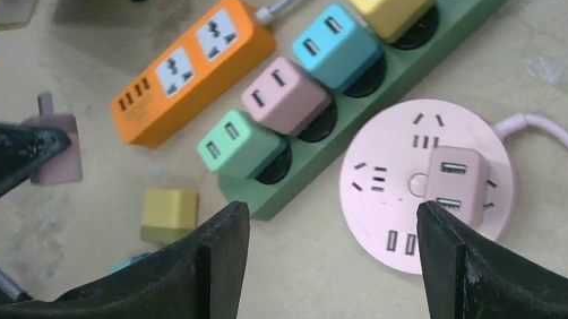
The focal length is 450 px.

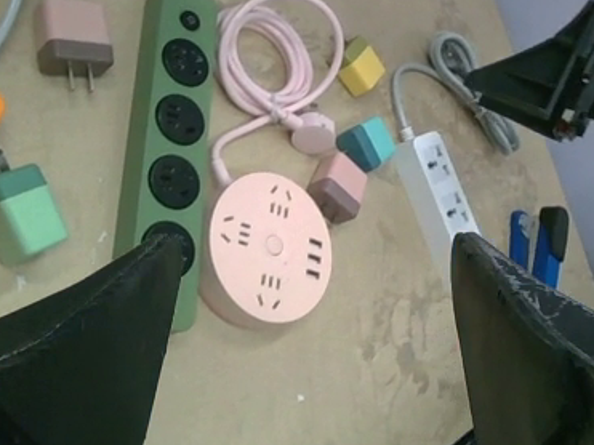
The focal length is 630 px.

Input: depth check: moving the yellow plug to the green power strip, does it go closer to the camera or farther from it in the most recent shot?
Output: closer
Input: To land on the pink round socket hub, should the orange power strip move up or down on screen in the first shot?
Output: down
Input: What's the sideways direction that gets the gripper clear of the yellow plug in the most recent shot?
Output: left
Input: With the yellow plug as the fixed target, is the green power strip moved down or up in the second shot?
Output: up
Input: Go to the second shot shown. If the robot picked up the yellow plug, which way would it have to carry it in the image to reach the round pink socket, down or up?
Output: down
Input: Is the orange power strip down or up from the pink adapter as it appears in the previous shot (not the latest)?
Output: up
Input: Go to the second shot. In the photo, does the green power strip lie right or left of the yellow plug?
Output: left
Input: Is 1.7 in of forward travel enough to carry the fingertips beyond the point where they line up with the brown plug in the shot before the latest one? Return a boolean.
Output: False
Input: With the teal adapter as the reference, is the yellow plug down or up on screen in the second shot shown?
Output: up
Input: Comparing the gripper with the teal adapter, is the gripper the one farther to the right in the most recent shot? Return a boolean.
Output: True
